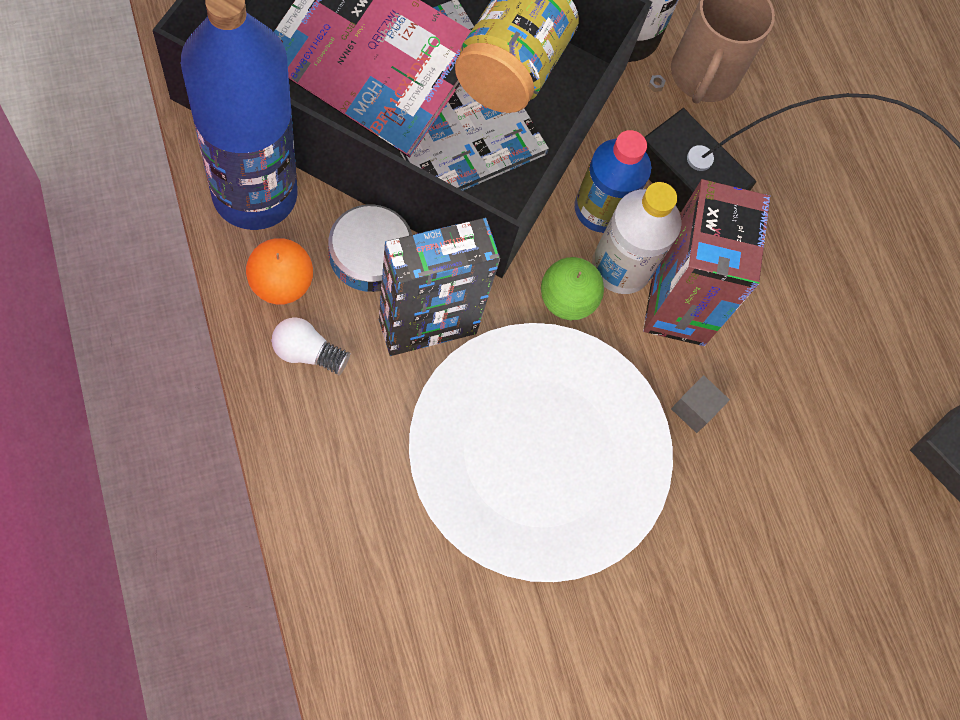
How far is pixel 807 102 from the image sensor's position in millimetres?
1062

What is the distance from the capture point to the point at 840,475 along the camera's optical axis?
1.130 meters

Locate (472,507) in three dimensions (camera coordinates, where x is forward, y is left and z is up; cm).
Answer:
(106.7, 0.7, -14.0)

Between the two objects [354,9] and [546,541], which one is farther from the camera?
[354,9]

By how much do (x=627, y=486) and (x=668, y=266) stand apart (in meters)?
0.219

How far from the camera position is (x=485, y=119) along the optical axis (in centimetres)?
120.2

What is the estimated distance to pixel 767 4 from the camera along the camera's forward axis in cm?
118.3

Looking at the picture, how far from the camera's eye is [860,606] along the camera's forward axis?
1.087 metres

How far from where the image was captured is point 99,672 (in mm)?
1287

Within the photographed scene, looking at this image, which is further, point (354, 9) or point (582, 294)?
point (354, 9)

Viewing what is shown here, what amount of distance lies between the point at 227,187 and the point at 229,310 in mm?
124

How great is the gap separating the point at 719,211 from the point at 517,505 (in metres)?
0.335

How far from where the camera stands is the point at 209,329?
1.106 metres

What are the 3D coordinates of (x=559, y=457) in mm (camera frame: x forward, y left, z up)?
(1098, -78, -96)

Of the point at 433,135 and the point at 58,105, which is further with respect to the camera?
the point at 58,105

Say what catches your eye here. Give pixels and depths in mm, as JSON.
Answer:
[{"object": "box", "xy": [708, 263], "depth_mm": 1007}, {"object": "book", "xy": [375, 62], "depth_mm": 1166}]

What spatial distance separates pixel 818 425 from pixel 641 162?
1.066 feet

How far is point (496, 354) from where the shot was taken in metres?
1.116
